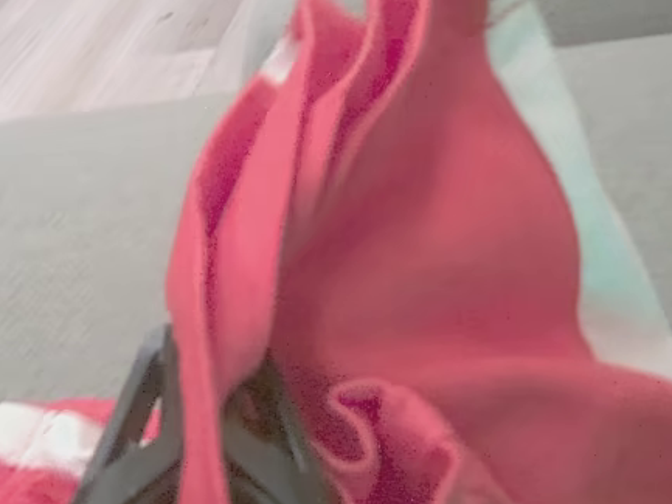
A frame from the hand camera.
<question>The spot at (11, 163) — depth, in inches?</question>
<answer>about 15.2 inches</answer>
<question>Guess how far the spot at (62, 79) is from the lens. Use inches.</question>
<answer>about 51.4 inches</answer>
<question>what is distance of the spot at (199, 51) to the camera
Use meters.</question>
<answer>about 1.259 meters</answer>
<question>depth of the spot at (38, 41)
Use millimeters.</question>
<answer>about 1460 millimeters</answer>
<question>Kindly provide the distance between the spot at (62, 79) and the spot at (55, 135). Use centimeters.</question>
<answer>about 98.9 centimeters</answer>
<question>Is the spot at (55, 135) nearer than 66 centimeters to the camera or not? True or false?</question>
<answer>true</answer>
